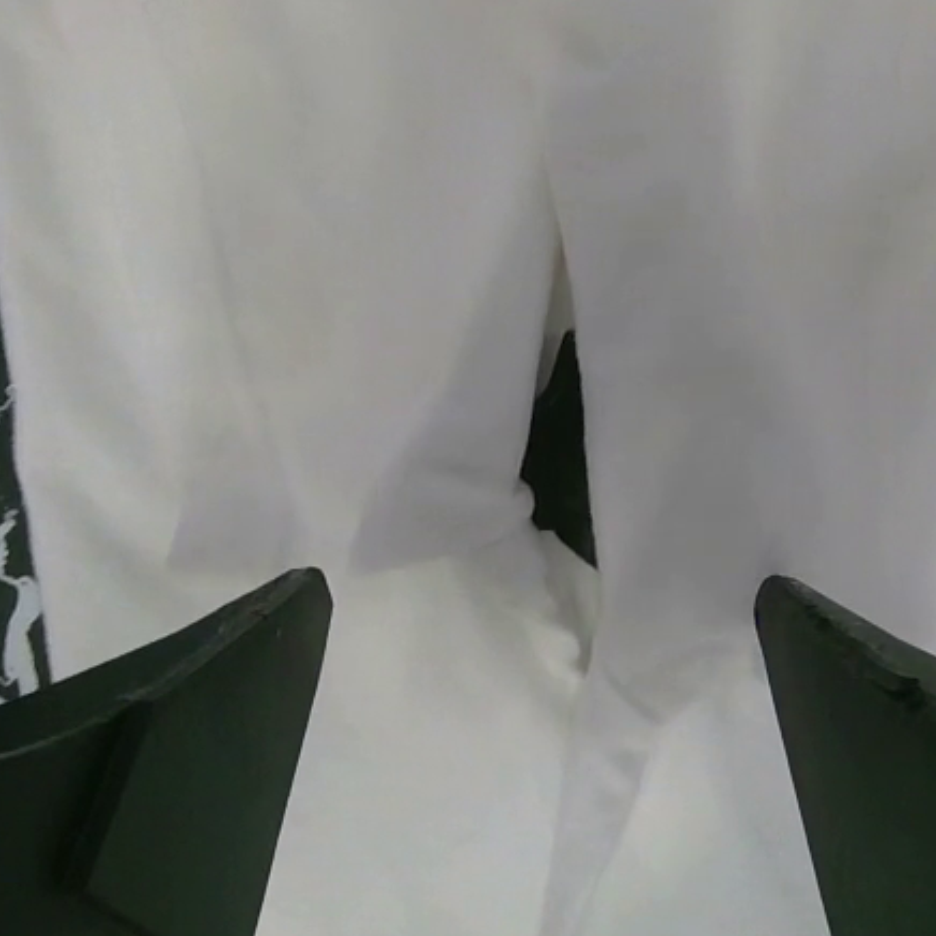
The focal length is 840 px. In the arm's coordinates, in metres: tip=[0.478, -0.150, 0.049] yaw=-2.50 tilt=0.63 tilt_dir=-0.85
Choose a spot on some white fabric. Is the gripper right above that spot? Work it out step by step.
White fabric: at (853, 202)
Going straight down, the gripper lands at: (552, 548)
Gap right in the image ~ 0.057 m
Gap up in the image ~ 0.072 m
Image right, in the arm's axes = (cos(yaw), sin(yaw)) = (cos(-2.50), sin(-2.50)) = (-0.801, -0.598)
Image up, in the arm's axes = (-sin(yaw), cos(yaw)) = (0.598, -0.801)
Move = gap right * image right + gap up * image up = 0.057 * (-0.801, -0.598) + 0.072 * (0.598, -0.801) = (-0.003, -0.092) m
Goal = tip + move = (0.478, -0.150) + (-0.003, -0.092) = (0.475, -0.242) m
Length of the move = sqrt((-0.003)**2 + (-0.092)**2) = 0.092 m
Lined up (within 0.02 m)? 0.092 >= 0.02, so no
